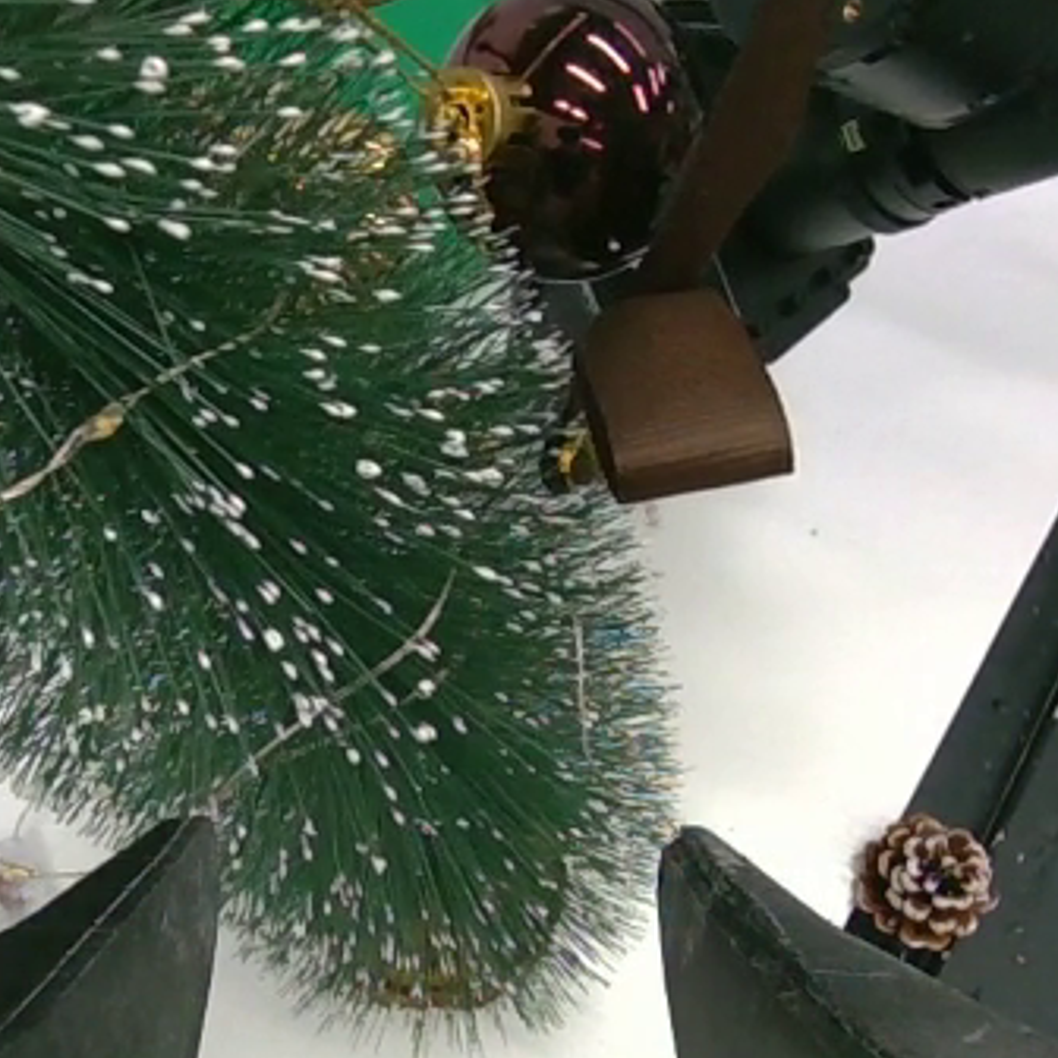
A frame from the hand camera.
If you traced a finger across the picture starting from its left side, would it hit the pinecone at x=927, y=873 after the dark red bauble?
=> Yes.
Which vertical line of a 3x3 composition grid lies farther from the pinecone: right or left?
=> Left.
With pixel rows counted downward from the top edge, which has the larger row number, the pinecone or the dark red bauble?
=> The pinecone.
